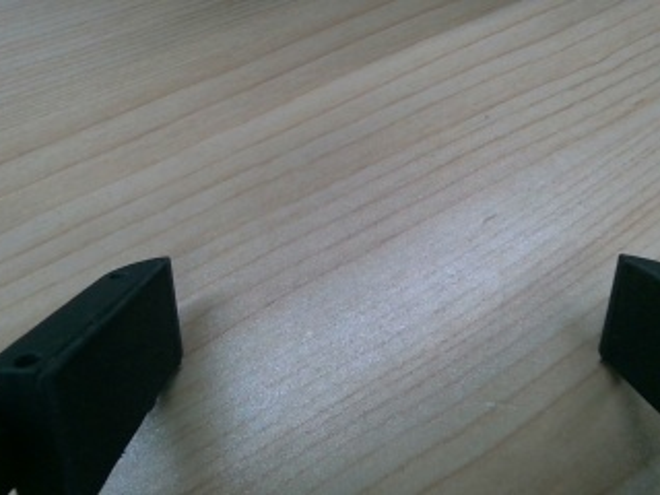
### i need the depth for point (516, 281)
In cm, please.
9.9 cm

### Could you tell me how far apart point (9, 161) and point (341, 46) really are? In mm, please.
97 mm

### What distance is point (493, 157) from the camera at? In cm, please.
11.5 cm

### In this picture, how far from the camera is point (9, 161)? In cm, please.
11.8 cm

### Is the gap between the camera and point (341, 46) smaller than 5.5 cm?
no

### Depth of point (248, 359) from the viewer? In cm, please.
9.3 cm

